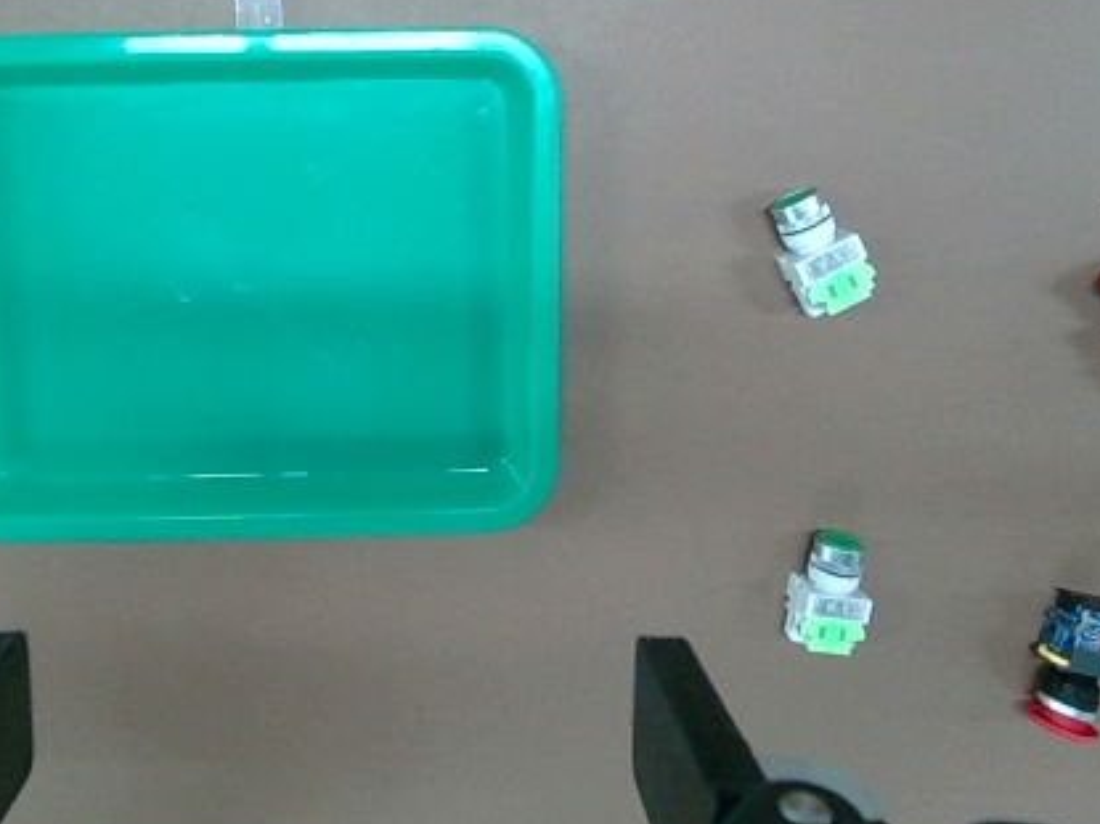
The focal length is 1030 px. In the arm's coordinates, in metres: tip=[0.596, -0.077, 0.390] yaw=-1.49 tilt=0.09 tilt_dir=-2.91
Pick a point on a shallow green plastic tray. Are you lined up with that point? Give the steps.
Shallow green plastic tray: at (237, 274)
Spot straight below the gripper: (370, 254)
Gap right in the image ≈ -0.072 m
Gap up in the image ≈ -0.010 m
Image right, in the arm's axes = (cos(yaw), sin(yaw)) = (cos(-1.49), sin(-1.49)) = (0.081, -0.997)
Image up, in the arm's axes = (-sin(yaw), cos(yaw)) = (0.997, 0.081)
Move = gap right * image right + gap up * image up = -0.072 * (0.081, -0.997) + (-0.010) * (0.997, 0.081) = (-0.016, 0.071) m
Goal = tip + move = (0.596, -0.077) + (-0.016, 0.071) = (0.580, -0.006) m
Distance to move = sqrt((-0.016)^2 + 0.071^2) = 0.073 m
Lined up (within 0.02 m)? 0.073 >= 0.02, so no
